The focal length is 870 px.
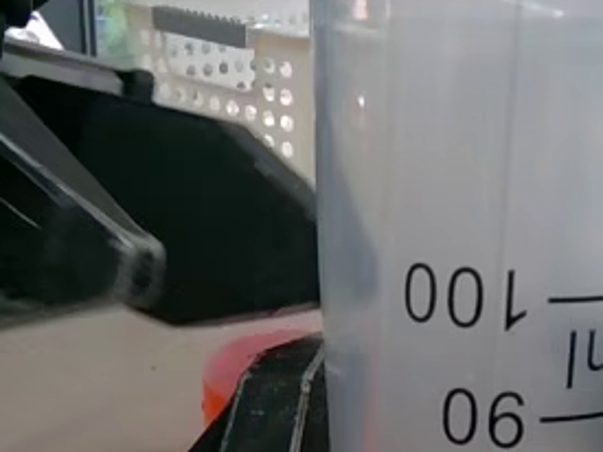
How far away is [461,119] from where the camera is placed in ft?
0.233

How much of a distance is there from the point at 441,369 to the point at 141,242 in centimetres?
3.2

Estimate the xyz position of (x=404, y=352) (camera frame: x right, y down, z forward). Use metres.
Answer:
(0.009, 0.011, 0.074)

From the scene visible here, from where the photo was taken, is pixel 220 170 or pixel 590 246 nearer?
pixel 590 246

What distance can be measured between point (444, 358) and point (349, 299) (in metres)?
0.011

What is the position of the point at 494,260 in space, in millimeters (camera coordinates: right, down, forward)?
(16, 3, 71)

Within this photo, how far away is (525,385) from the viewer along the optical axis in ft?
0.235

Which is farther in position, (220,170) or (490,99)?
(220,170)

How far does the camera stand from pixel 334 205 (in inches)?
3.16

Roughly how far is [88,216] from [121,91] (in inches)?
2.93

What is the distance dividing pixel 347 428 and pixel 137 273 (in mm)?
25

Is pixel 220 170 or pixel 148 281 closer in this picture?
pixel 148 281

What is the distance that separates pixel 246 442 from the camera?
0.073m

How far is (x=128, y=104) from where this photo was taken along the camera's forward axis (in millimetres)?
137

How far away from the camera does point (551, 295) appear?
7.1 cm

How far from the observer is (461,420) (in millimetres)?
73

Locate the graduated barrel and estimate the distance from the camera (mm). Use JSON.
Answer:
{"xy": [516, 341], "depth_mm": 71}

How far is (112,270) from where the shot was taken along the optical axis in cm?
8.5
